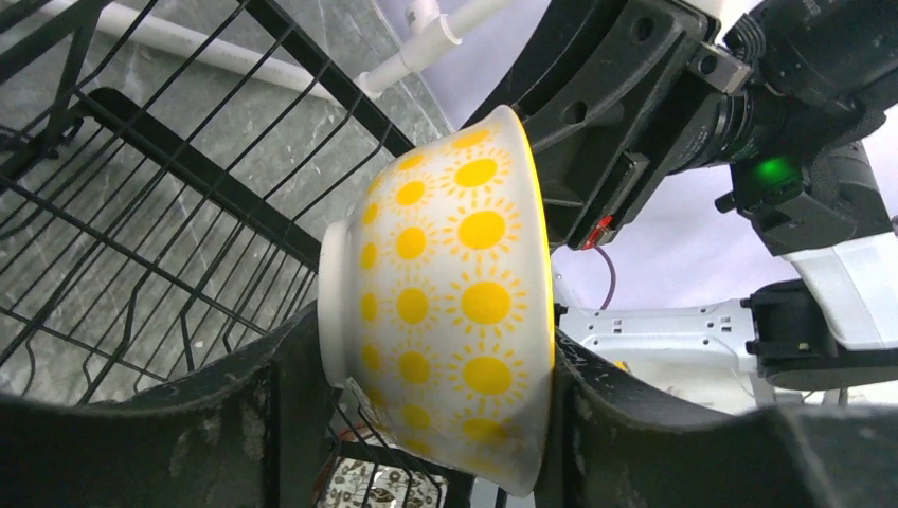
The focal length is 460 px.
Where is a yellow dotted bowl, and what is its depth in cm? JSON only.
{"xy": [434, 283], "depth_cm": 10.2}
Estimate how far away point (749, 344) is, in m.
0.434
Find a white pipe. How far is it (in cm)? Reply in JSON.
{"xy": [157, 34], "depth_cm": 39.4}
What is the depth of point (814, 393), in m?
0.431
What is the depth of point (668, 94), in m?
0.171
